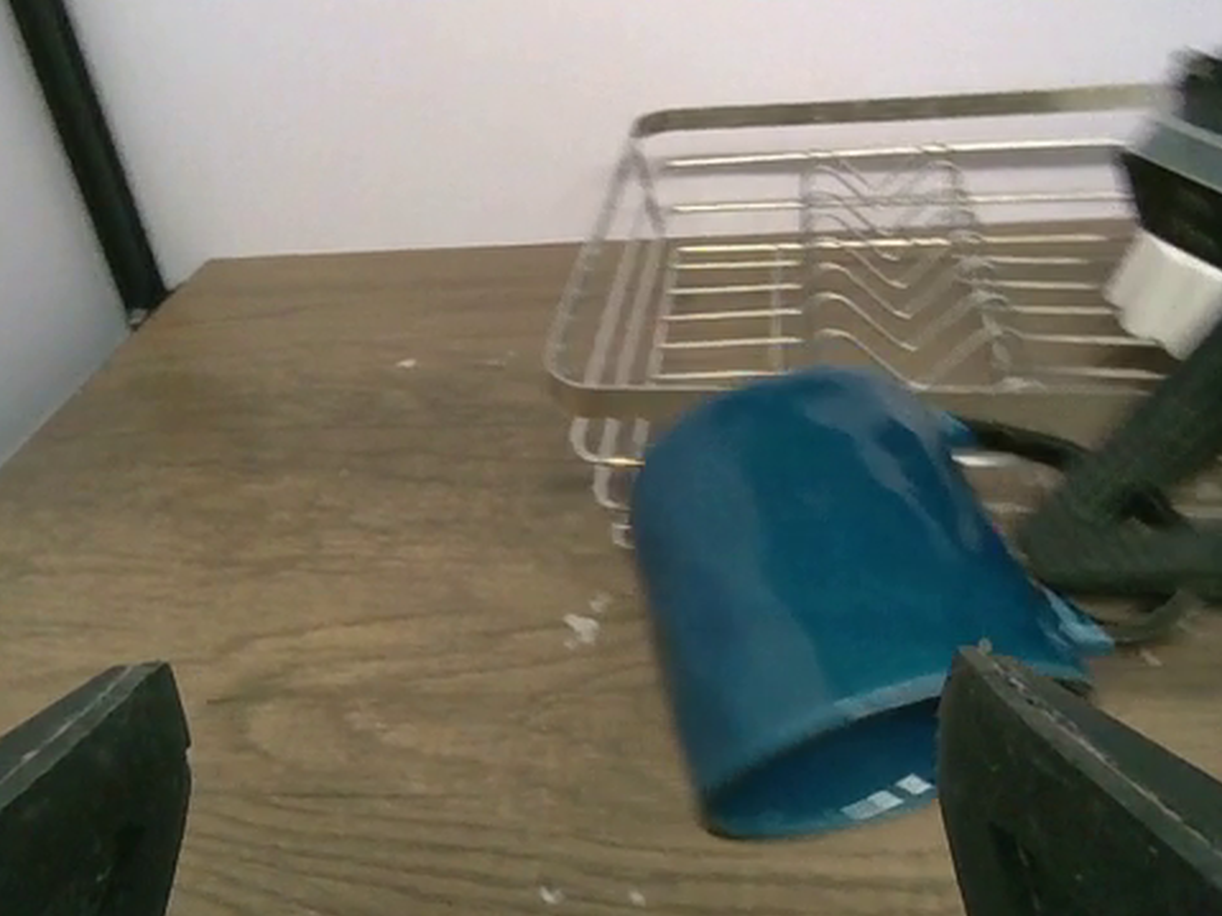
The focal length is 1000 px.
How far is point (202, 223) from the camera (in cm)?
76.9
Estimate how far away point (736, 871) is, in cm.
31.2
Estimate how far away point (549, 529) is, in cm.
46.2
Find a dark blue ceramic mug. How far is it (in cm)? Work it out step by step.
Position in the image: (817, 552)
Edges: (672, 701), (973, 494)
Span in pixels = √((973 - 672)² + (701 - 494)²) = 365 px
True span ≈ 8.0 cm
Depth = focal length × true span / span in pixels = 1000 × 8.0 / 365 = 21.9 cm
